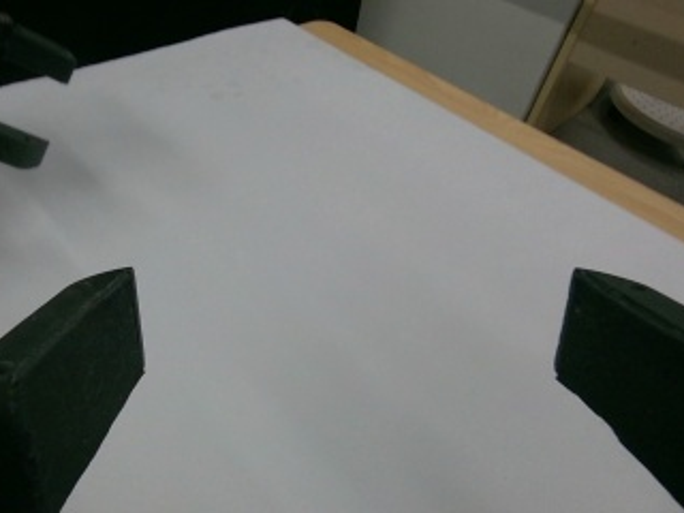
Measure the spot at pixel (437, 208) to the spot at pixel (516, 169), straight line.
a) 0.5 inches
b) 4.1 inches
c) 2.0 inches
d) 1.0 inches
b
How far back from the lens is the spot at pixel (447, 73)?
a) 29.2 inches
b) 130.4 inches
c) 61.8 inches
c
Straight-line distance, the spot at pixel (625, 148) to the spot at pixel (447, 73)?
a) 26.5 inches
b) 43.1 inches
a
I'd like to know the distance between the spot at pixel (608, 159) and the spot at pixel (456, 422).
a) 28.1 inches
b) 64.2 inches
c) 42.5 inches
b
Report the depth value at the spot at pixel (625, 148).
a) 32.2 inches
b) 65.5 inches
b
Work out whether the spot at pixel (516, 169) or the spot at pixel (456, 422) is the more distant one.
a) the spot at pixel (456, 422)
b) the spot at pixel (516, 169)
b
